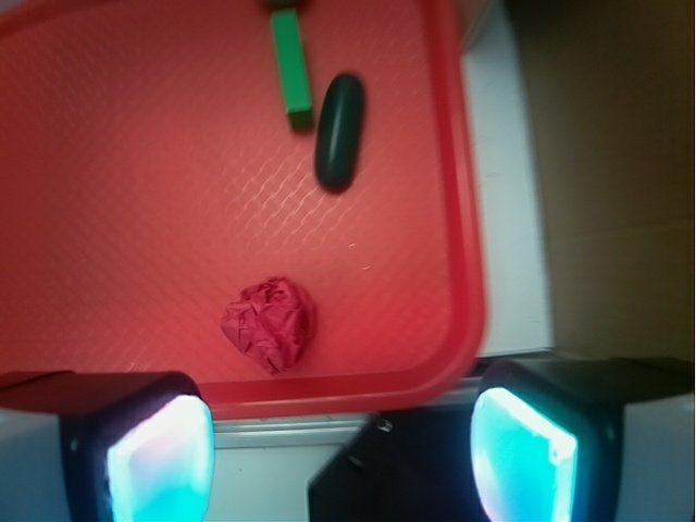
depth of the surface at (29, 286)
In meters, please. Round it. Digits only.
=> 0.23
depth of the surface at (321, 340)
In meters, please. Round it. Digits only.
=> 0.23
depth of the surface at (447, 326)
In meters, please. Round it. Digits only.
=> 0.23
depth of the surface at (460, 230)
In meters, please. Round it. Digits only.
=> 0.22
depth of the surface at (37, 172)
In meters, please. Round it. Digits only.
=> 0.23
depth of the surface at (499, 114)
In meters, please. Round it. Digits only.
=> 0.23
